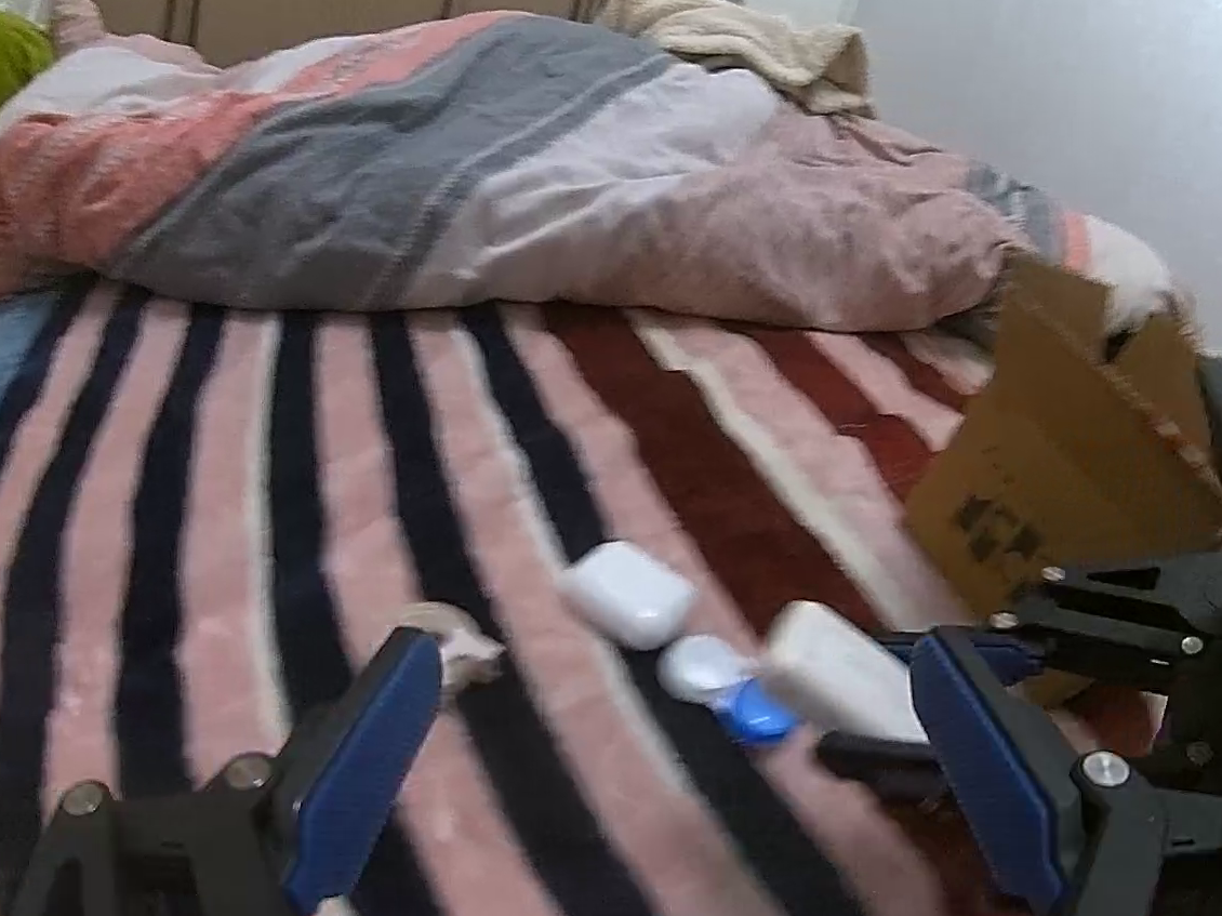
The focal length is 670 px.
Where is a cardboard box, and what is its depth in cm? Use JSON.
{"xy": [1079, 458], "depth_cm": 25.9}
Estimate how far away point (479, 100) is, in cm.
50.4
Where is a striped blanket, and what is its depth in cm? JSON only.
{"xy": [118, 531], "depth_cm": 22.2}
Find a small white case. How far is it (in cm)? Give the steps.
Pixel: (635, 599)
Edge pixels: (581, 560), (680, 632)
Span in pixels = √((680 - 581)² + (632 - 560)²) = 122 px
True span ≈ 5.3 cm
Depth = focal length × true span / span in pixels = 670 × 5.3 / 122 = 29.1 cm
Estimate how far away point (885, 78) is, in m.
2.515
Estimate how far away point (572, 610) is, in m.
0.279
